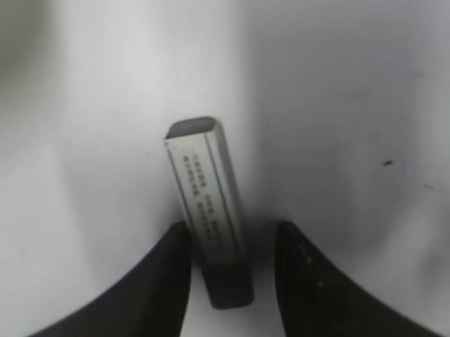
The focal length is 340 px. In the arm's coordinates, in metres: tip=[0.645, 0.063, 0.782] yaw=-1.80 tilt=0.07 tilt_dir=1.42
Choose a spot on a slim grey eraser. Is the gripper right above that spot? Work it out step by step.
Slim grey eraser: at (209, 204)
Where the gripper would land: (231, 246)
Gap right in the picture ≈ -0.007 m
Gap up in the picture ≈ 0.020 m
Picture right, in the arm's axes = (cos(yaw), sin(yaw)) = (cos(-1.80), sin(-1.80)) = (-0.227, -0.974)
Picture up, in the arm's axes = (-sin(yaw), cos(yaw)) = (0.974, -0.227)
Move = gap right * picture right + gap up * picture up = -0.007 * (-0.227, -0.974) + 0.020 * (0.974, -0.227) = (0.021, 0.002) m
New position = tip + move = (0.645, 0.063) + (0.021, 0.002) = (0.666, 0.065) m
Length of the move = sqrt(0.021^2 + 0.002^2) = 0.021 m
Lined up (within 0.02 m)? 0.021 >= 0.02, so no
